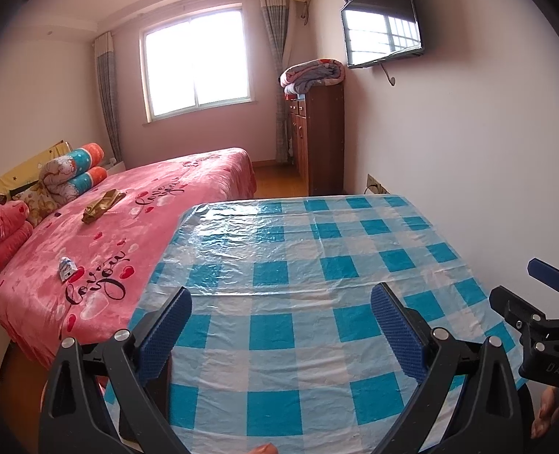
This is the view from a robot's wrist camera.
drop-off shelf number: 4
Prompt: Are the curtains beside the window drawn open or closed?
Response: The curtains are drawn open.

Prompt: How far into the scene is the pink fleece bed seen at [145, 212], counting from the camera?
Response: About 0.838 m.

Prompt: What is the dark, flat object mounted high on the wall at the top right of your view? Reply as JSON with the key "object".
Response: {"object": "television"}

Prompt: The point seen at [104, 205] is how far from the camera?
Response: About 0.944 m.

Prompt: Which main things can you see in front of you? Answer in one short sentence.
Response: I can see a checked surface, a bed with a pink cover, a wooden cabinet, a window and a wall-mounted screen.

Prompt: Report the point-to-point distance between the point at [445, 137] and the blue-and-white checked plastic cloth seen at [302, 277].
Response: About 0.703 m.

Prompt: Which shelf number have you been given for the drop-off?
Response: Shelf 4

